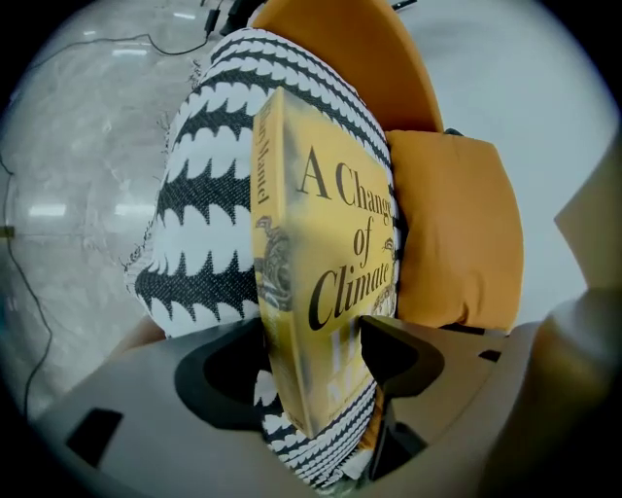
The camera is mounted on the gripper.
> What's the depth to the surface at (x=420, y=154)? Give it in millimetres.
Looks like 239 mm.
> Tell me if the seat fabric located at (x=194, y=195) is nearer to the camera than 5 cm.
Nope
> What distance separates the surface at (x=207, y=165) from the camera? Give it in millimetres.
That's 78 mm.
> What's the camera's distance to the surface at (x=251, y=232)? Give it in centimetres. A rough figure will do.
9 cm from the camera.
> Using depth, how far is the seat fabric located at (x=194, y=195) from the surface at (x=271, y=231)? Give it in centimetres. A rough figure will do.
I'd say 6 cm.
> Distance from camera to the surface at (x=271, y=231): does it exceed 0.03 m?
Yep
